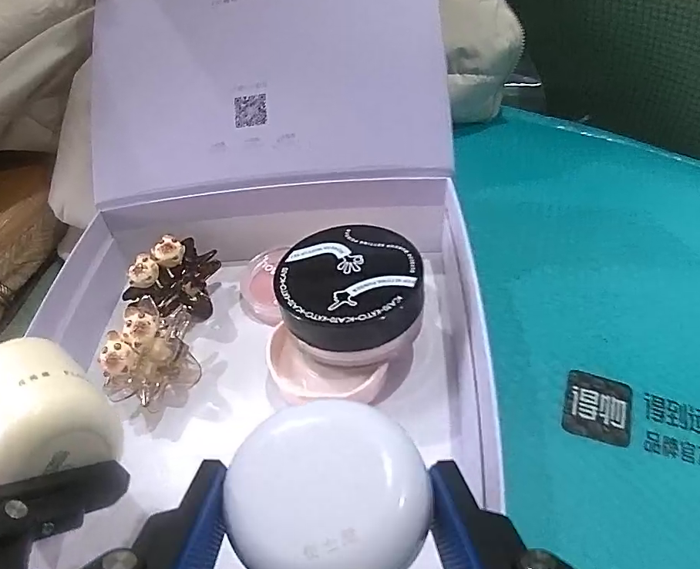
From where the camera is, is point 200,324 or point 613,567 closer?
point 613,567

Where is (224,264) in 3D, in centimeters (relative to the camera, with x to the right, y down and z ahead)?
(-8.3, -1.5, 31.1)

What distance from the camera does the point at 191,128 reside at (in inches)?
10.58

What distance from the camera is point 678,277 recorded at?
0.273 metres

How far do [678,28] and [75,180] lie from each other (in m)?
0.542

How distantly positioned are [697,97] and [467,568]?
0.506 m

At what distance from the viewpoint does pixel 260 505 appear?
0.327 feet

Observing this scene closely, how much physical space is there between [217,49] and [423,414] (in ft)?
0.786

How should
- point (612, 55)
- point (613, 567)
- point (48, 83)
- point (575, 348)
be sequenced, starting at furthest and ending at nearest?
point (612, 55) > point (48, 83) > point (575, 348) > point (613, 567)

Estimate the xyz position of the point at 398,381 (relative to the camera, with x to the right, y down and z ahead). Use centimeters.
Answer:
(2.5, 4.8, 23.6)

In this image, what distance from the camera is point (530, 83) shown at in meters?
0.445

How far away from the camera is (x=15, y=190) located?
1.065 ft

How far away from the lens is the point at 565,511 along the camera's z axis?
18.3 centimetres

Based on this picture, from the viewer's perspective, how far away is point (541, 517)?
0.183 meters

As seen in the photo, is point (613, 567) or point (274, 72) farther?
point (274, 72)

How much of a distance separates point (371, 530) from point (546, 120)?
440 millimetres

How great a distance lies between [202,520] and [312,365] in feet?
0.444

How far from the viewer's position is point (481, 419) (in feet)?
0.579

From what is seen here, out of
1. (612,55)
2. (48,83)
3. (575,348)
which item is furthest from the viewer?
(612,55)

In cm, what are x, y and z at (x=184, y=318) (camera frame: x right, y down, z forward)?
(-8.8, 1.7, 24.5)

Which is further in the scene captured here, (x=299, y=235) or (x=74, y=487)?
(x=299, y=235)

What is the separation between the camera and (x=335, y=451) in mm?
108

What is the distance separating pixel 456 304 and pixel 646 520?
147mm
